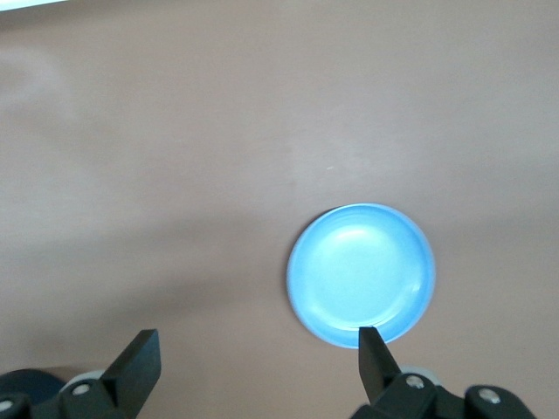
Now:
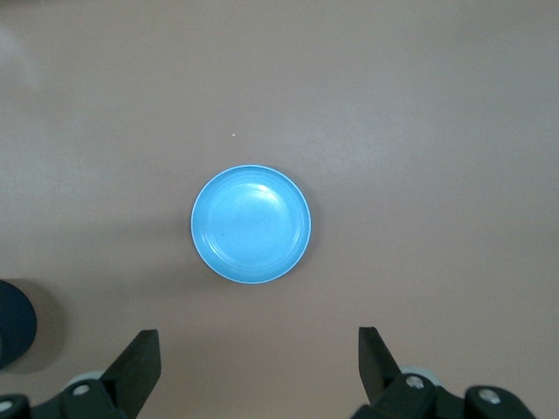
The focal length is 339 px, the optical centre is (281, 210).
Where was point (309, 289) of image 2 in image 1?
[428, 344]
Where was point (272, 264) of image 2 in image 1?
[386, 319]
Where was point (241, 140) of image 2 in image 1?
[339, 175]
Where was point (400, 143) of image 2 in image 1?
[519, 165]
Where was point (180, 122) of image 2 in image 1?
[264, 157]
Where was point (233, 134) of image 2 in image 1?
[329, 168]
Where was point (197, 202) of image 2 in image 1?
[295, 254]
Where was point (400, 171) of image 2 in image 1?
[521, 197]
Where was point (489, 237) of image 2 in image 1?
out of view
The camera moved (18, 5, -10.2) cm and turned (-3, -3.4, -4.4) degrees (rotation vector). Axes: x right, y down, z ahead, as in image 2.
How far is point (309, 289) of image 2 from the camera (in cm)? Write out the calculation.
In image 1: (428, 344)
Lens distortion: small
With the camera's turn undone = (428, 344) rotated by (3, 3.4, 4.4) degrees = (439, 339)
Parallax in x = 439 − 309 = 130 px
Pixels from centre = 439 − 281 = 158 px
Depth = (focal length × move right − pixels from centre × move ahead) ÷ parallax = (339 × 18 − 158 × (-10.2)) ÷ 130 = (6102 − (-1611.6)) ÷ 130 = 7713.6 ÷ 130 = 59.3 cm
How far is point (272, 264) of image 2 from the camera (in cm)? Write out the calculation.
In image 1: (386, 319)
Lens distortion: small
With the camera's turn undone = (386, 319) rotated by (3, 3.4, 4.4) degrees = (398, 310)
Parallax in x = 398 − 272 = 126 px
Pixels from centre = 398 − 281 = 117 px
Depth = (focal length × move right − pixels from centre × move ahead) ÷ parallax = (339 × 18 − 117 × (-10.2)) ÷ 126 = (6102 − (-1193.4)) ÷ 126 = 7295.4 ÷ 126 = 57.9 cm
